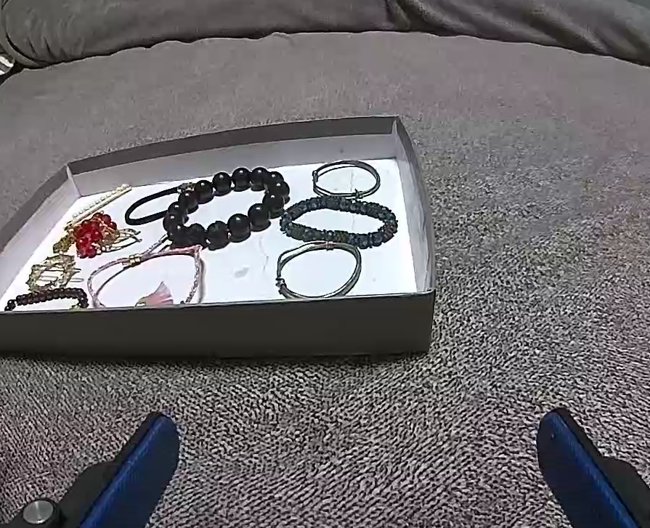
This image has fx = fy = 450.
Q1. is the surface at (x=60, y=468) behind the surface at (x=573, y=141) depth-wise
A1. no

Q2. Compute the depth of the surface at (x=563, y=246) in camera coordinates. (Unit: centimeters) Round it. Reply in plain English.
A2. Measured from the camera, the surface at (x=563, y=246) is 24 cm away.

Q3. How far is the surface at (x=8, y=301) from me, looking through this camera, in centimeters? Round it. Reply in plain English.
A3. The surface at (x=8, y=301) lies at roughly 25 cm from the camera.

